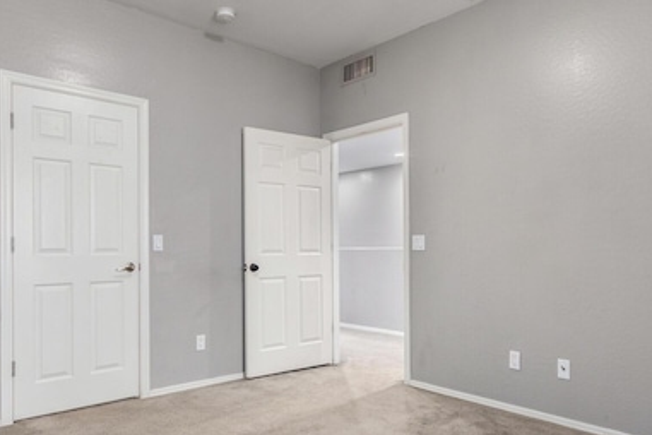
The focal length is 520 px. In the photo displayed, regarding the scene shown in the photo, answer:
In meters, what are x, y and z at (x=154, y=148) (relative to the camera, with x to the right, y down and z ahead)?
(-1.20, -0.48, 3.64)

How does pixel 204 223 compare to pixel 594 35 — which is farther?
pixel 204 223

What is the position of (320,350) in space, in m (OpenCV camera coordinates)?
(-0.05, 1.16, 4.45)

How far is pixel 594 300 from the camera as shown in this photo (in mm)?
2879

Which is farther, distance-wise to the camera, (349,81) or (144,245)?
(349,81)

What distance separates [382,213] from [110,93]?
4.32 m

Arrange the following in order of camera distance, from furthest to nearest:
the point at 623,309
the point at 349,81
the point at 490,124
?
the point at 349,81 > the point at 490,124 > the point at 623,309

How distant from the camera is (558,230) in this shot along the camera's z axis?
306 centimetres

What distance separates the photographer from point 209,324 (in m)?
3.85

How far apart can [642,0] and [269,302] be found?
3113 mm

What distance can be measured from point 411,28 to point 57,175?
2650 millimetres

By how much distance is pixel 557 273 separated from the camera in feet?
10.0

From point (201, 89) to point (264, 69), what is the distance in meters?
0.63

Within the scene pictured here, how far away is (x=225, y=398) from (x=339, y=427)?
96 cm

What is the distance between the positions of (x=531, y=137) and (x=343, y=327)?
14.6ft

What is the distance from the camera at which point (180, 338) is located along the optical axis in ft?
12.1

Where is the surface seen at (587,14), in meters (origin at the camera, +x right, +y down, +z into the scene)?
(1.48, -1.14, 2.98)

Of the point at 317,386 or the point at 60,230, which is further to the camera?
the point at 317,386

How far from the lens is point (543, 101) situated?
3157mm

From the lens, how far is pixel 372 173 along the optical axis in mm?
7292

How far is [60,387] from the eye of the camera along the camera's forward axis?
3.14 meters

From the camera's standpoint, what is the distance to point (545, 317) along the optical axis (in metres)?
3.08

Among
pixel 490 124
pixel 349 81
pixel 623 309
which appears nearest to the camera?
pixel 623 309
